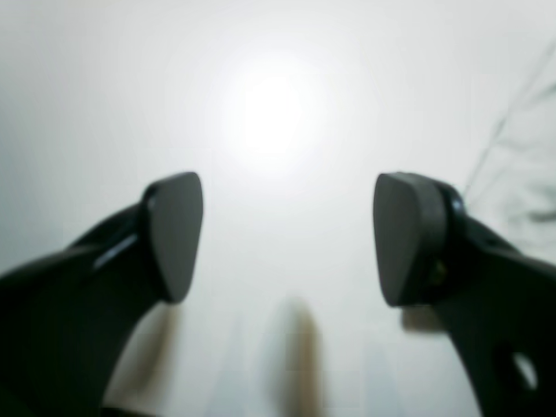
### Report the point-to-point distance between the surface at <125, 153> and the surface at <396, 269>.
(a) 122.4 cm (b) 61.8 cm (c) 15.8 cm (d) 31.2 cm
c

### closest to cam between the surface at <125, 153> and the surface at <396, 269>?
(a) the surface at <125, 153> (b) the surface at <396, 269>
b

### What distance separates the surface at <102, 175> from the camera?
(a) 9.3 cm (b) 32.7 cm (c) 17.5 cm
c

